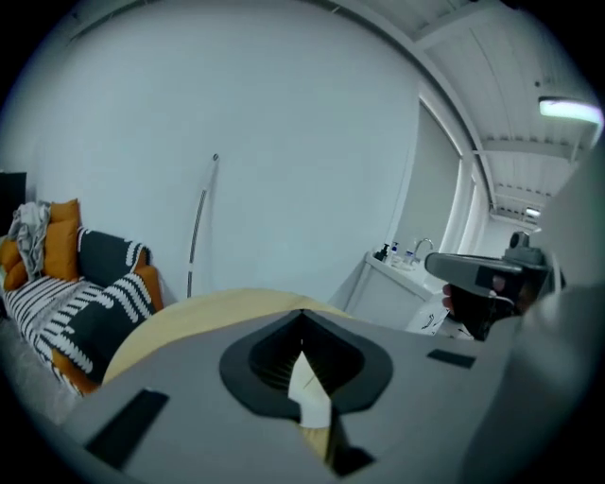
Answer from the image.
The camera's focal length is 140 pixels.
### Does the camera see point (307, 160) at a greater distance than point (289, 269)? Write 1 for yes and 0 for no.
0

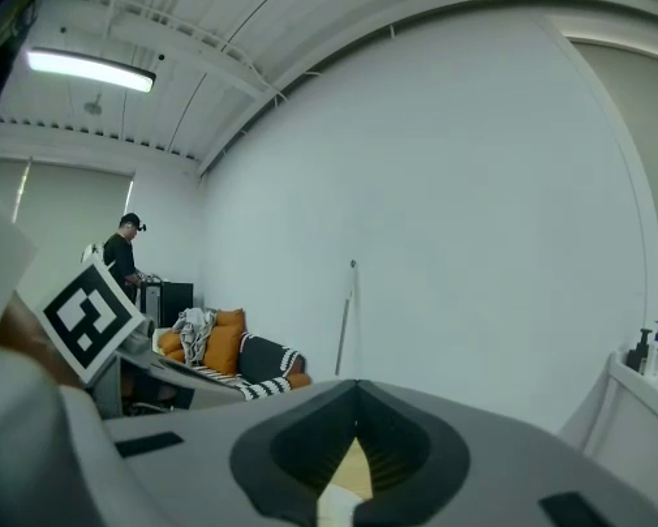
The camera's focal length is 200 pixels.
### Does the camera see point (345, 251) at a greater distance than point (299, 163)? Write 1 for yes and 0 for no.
0

